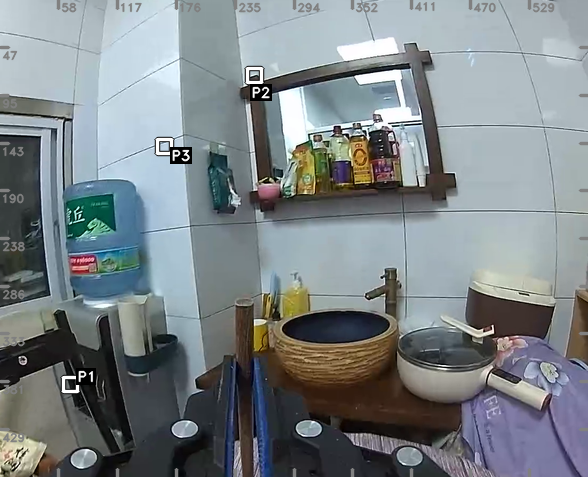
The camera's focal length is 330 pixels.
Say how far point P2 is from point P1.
1464 mm
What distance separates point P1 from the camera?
926 mm
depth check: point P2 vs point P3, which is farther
point P2
